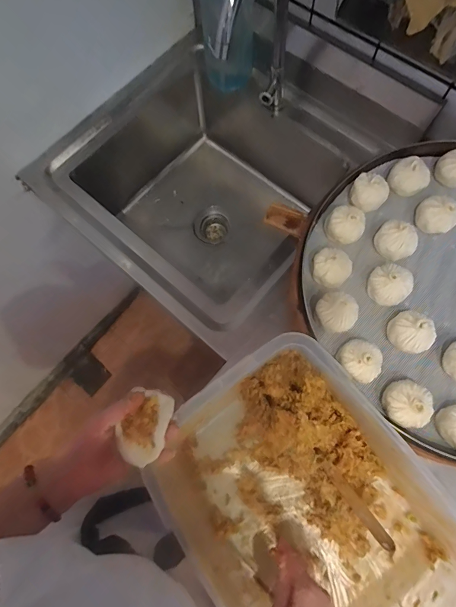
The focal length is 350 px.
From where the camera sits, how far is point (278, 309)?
63.3 centimetres

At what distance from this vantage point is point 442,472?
529 millimetres

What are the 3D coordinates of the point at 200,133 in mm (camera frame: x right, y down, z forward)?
(-79, -495, 1022)

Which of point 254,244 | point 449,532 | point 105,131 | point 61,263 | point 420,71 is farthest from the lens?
point 61,263

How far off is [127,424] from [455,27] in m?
0.654

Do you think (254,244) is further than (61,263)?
No

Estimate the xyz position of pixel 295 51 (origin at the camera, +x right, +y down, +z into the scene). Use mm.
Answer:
(148, -552, 767)

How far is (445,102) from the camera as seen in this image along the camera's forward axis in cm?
64.0

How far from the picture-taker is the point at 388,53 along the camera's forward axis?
2.103 feet

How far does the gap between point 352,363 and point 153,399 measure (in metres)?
0.268

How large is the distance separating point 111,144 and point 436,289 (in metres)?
0.714

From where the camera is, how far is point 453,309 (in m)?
0.540

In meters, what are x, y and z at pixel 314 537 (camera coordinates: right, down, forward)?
(0.126, 0.341, 0.515)

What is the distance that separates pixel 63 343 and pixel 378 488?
3.948 ft

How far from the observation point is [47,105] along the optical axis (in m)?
0.671

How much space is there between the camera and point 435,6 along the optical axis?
44.2 cm

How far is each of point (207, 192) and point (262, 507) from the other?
838 mm

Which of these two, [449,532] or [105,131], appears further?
[105,131]

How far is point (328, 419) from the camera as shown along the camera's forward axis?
0.514m

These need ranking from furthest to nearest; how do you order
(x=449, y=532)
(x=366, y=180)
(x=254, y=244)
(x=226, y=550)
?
(x=254, y=244) > (x=366, y=180) > (x=226, y=550) > (x=449, y=532)

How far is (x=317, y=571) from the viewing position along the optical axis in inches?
19.96

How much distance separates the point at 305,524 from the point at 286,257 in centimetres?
44.1

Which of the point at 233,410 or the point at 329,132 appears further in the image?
the point at 329,132
